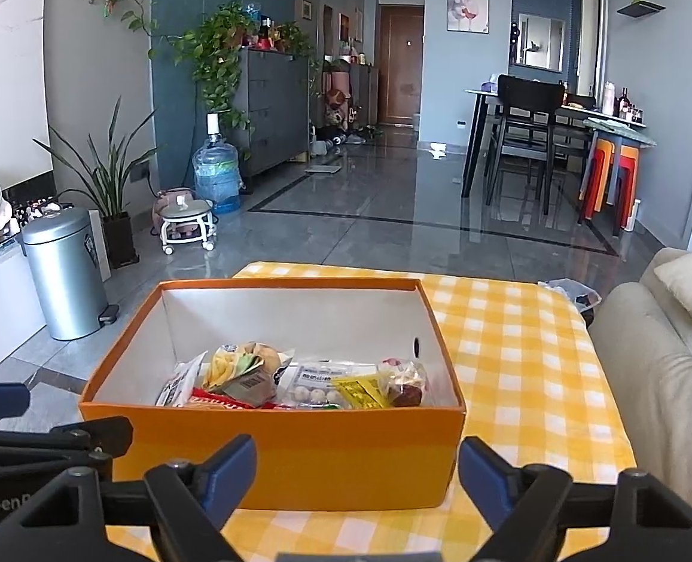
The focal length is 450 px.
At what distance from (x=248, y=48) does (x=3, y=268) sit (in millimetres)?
1953

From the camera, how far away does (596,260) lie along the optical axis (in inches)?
79.19

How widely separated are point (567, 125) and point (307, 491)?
10.945 ft

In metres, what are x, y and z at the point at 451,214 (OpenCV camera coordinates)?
(0.602, -0.390, 2.529)

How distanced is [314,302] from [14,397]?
33.3cm

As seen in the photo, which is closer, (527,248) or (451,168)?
(527,248)

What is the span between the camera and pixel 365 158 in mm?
4021

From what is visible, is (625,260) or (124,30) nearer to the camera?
(124,30)

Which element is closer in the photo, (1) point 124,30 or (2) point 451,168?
(1) point 124,30

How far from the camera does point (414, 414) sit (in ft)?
0.940

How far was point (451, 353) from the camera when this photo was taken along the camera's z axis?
0.545m

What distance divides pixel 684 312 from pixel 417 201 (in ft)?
7.174

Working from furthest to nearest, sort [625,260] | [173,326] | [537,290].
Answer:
[625,260], [537,290], [173,326]

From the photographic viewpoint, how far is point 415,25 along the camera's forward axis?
16.392 feet

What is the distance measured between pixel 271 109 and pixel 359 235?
1.379 metres

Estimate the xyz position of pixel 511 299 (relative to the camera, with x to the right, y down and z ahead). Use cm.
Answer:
(25.9, 2.5, 67.0)

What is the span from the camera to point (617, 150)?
7.110 ft

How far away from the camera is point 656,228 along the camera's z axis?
2.171 metres

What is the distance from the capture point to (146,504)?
7.5cm

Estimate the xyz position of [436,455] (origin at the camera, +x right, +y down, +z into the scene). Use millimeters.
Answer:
(66, 126, 303)

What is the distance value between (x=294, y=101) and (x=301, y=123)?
0.243 metres

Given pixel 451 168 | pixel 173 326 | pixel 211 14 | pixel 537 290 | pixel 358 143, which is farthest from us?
pixel 358 143

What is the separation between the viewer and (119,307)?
1408mm
